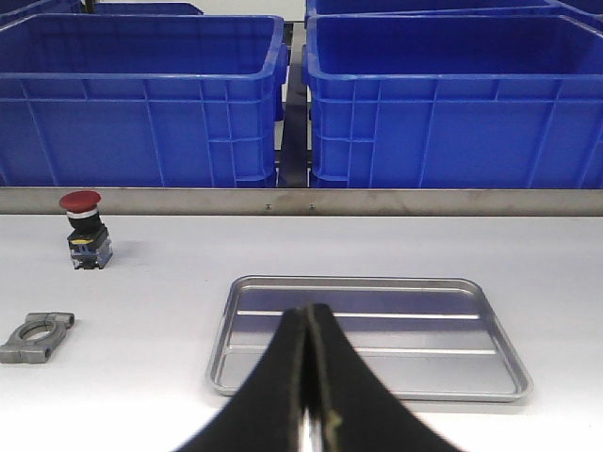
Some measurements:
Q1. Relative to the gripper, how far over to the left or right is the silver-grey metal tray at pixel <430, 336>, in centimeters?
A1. right 10.5 cm

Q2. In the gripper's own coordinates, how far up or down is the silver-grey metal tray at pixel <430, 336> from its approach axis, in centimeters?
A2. down 16.1 cm

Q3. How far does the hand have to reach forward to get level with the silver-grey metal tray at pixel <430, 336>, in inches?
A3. 9.1 in

